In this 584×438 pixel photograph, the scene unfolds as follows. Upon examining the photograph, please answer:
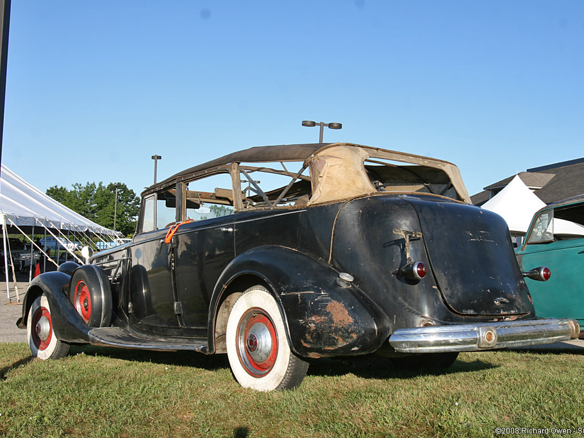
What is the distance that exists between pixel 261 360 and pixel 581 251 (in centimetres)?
446

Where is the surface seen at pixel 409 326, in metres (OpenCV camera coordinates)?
(0.75, 0.69, 3.33)

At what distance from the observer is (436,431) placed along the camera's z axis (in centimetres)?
284

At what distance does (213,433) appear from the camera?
2.93m

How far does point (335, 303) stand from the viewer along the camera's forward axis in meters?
3.37

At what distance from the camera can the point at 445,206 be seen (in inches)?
152

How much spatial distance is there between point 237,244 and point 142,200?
2.46 m

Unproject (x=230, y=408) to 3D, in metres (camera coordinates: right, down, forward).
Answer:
(-0.40, 1.23, 3.39)

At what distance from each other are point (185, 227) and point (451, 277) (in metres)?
2.63

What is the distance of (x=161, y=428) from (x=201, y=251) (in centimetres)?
193

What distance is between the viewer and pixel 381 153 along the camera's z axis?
4.56 metres

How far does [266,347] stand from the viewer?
3.82 meters

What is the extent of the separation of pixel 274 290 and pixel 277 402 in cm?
75

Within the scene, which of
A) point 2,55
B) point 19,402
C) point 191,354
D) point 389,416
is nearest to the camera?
point 389,416

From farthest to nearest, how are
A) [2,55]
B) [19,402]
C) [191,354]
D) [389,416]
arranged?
1. [191,354]
2. [2,55]
3. [19,402]
4. [389,416]

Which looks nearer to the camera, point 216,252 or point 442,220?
point 442,220

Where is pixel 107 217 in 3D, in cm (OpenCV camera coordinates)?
(-2135, -23, 6082)

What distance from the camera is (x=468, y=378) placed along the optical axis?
431 cm

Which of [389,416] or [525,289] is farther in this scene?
[525,289]

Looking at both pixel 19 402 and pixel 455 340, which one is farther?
pixel 19 402

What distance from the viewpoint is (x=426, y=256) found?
3.55 m

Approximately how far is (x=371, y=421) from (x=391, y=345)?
48cm

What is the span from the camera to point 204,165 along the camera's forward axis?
17.0ft
